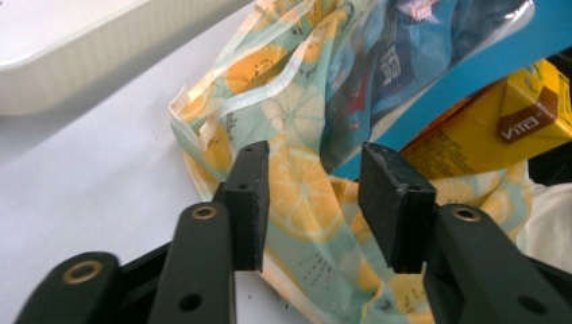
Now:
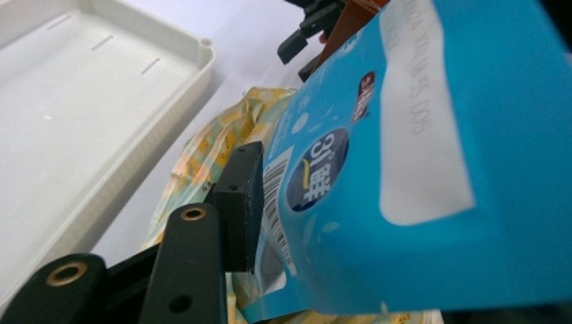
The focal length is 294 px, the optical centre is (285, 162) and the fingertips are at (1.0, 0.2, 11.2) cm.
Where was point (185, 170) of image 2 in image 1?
[272, 7]
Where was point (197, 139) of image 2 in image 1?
out of view
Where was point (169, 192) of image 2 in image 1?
[248, 27]
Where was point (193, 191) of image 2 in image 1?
[281, 28]
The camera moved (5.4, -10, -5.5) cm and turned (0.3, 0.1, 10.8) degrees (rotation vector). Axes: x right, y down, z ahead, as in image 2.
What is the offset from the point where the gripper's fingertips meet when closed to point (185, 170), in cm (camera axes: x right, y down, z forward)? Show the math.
In image 1: (272, 7)
Lens distortion: small
With the camera's turn undone = (272, 7) rotated by (-0.3, -0.1, -10.8) degrees = (243, 14)
Parallax in y = 14 − 170 = -156 px
Pixels from centre = 14 − 162 = -148 px
Depth = (focal length × move down − pixels from centre × move ahead) ÷ parallax = (294 × (-10) − (-148) × (-5.5)) ÷ (-156) = (-2940 − 814) ÷ (-156) = -3754 ÷ (-156) = 24.1 cm
Right of the camera = (x − centre x) × depth ÷ focal length = (185 − 285) × 24.1 ÷ 294 = -8.2 cm
Down from the camera = (y − centre y) × depth ÷ focal length = (170 − 162) × 24.1 ÷ 294 = 0.7 cm
Offset = (right, down, depth) − fingertips = (-8.2, 0.7, 24.1) − (1.0, 0.2, 11.2) = (-9.2, 0.5, 12.9) cm
Between the fingers? no
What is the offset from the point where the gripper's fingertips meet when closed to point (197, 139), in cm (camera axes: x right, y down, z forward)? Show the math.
In image 1: out of view, so can't triangulate
Depth ≈ 27.3 cm
Right of the camera = (x − centre x) × depth ÷ focal length = (197 − 285) × 27.3 ÷ 294 = -8.2 cm
Down from the camera = (y − centre y) × depth ÷ focal length = (139 − 162) × 27.3 ÷ 294 = -2.1 cm
Offset = (right, down, depth) − fingertips = (-8.2, -2.1, 27.3) − (1.0, 0.2, 11.2) = (-9.2, -2.3, 16.1) cm
Between the fingers? no
